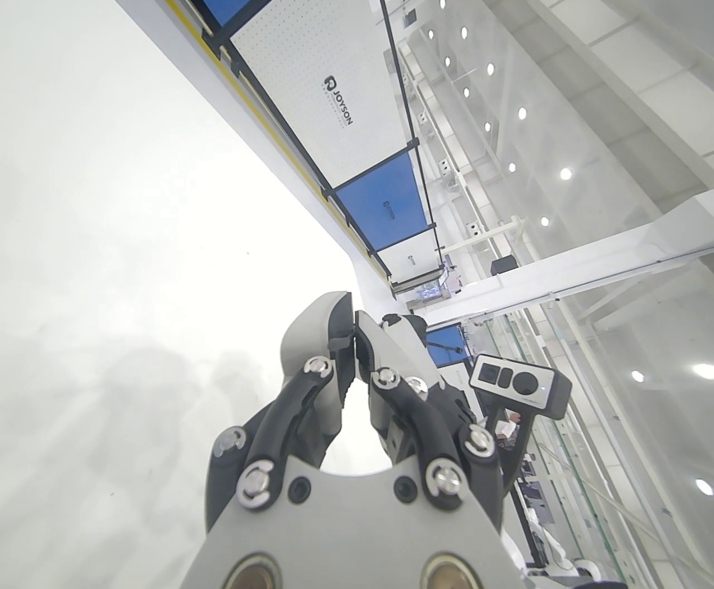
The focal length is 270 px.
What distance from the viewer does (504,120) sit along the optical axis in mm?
4051

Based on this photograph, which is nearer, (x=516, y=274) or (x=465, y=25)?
(x=516, y=274)

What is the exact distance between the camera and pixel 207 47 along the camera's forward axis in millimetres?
1452

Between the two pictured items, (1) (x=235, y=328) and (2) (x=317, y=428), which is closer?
(2) (x=317, y=428)

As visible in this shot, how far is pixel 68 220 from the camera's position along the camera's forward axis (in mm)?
161

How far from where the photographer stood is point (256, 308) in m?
0.311

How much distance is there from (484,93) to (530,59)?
3.542ft

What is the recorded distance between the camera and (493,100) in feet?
13.522

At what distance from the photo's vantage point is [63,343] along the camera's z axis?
142 millimetres

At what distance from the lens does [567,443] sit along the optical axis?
4.198 meters

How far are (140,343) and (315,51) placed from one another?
85.99 inches

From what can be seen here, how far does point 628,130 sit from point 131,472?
423.5cm

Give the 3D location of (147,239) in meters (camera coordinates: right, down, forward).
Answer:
(-0.169, -0.059, 0.208)

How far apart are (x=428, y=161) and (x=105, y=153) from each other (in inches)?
212.42

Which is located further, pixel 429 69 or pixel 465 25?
pixel 429 69

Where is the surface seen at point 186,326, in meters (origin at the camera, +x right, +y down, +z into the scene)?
(-0.141, 0.014, 0.218)

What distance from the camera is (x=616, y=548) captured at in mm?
3425

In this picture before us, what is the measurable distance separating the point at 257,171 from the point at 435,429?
0.460 meters

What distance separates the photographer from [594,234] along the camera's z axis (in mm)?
3114

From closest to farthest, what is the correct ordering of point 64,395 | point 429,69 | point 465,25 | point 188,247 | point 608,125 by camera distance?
point 64,395 → point 188,247 → point 608,125 → point 465,25 → point 429,69

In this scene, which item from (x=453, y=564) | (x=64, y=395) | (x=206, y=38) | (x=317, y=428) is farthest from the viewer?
(x=206, y=38)

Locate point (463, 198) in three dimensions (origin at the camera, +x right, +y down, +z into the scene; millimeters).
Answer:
(2082, -2035, 4618)

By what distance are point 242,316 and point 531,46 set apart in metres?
5.242
